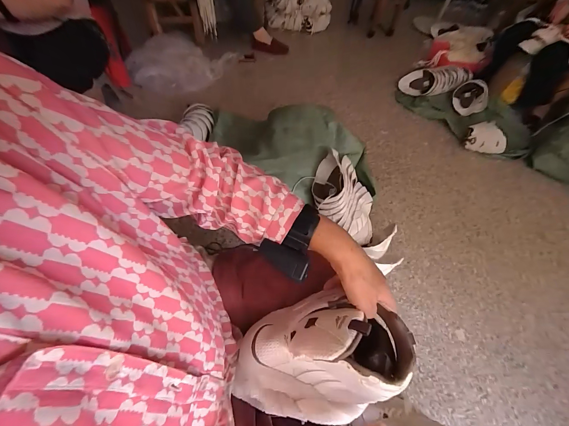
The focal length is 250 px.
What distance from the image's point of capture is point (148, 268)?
22.1 cm

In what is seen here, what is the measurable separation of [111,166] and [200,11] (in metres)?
1.632

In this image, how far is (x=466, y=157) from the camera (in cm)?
129.4

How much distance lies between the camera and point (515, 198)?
119.8 cm

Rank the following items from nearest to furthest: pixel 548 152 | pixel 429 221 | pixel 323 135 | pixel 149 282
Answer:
pixel 149 282, pixel 323 135, pixel 429 221, pixel 548 152

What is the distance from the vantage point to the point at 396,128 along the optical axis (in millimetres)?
1345

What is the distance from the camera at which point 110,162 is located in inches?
8.35

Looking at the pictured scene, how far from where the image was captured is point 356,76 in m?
1.645

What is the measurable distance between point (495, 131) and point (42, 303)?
1622 millimetres

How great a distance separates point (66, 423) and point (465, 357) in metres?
1.025

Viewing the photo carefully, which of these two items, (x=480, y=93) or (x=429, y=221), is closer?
(x=429, y=221)

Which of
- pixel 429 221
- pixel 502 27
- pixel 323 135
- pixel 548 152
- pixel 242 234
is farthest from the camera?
pixel 502 27

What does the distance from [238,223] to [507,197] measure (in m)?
1.399

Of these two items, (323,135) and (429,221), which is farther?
(429,221)

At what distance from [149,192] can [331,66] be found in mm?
1713

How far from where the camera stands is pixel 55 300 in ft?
0.505

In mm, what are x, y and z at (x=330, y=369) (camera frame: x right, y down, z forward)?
(60, 206, 334)

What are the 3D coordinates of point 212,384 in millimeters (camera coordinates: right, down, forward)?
(-84, 202, 300)

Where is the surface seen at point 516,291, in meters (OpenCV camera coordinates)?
(0.863, 0.291, 0.946)

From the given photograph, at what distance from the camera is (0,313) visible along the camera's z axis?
132 millimetres

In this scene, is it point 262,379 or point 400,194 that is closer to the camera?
point 262,379

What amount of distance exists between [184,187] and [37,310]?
16.6cm

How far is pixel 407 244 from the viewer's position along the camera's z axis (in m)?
1.006
